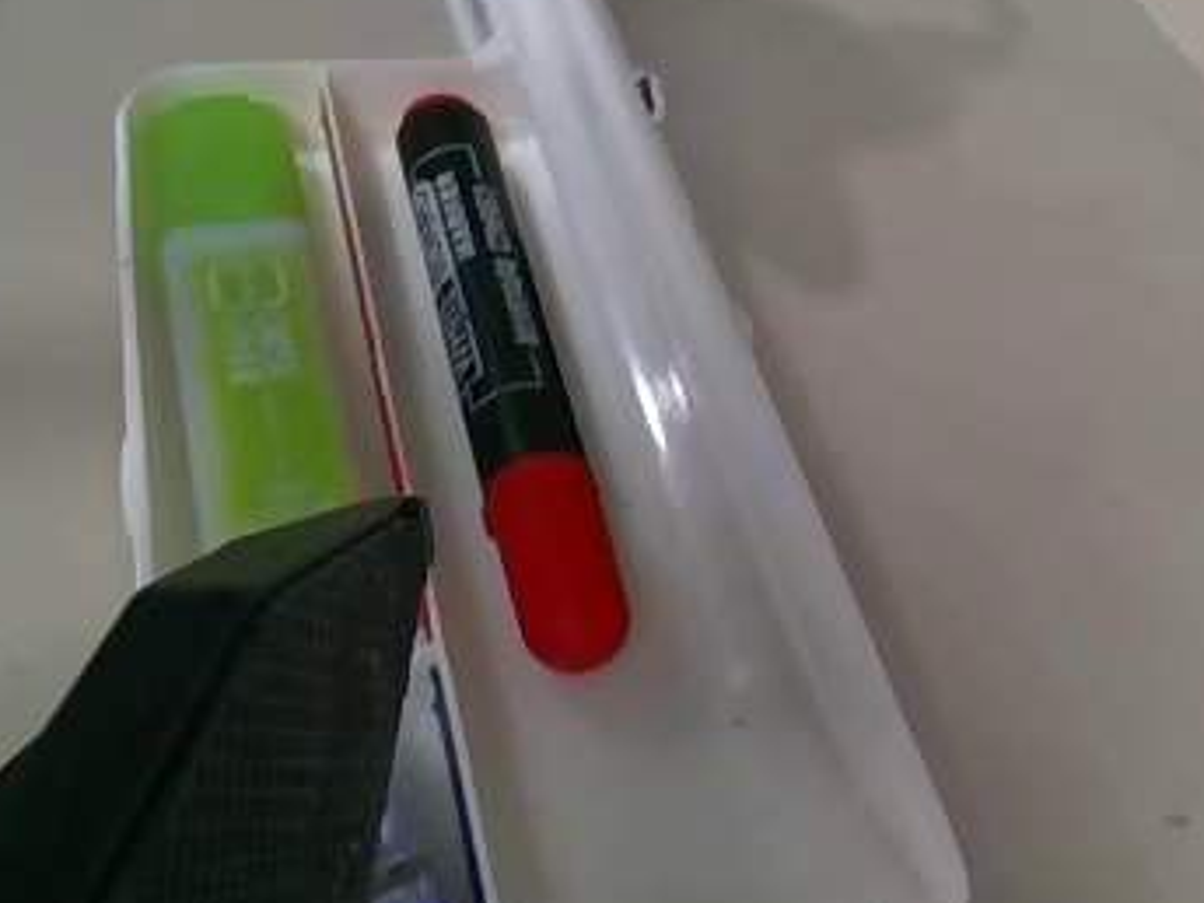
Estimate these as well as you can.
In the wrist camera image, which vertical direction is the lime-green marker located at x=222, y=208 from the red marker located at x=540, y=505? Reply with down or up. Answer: up
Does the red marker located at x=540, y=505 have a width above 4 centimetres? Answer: no
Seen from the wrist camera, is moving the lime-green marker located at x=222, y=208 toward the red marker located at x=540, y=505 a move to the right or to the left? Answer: right
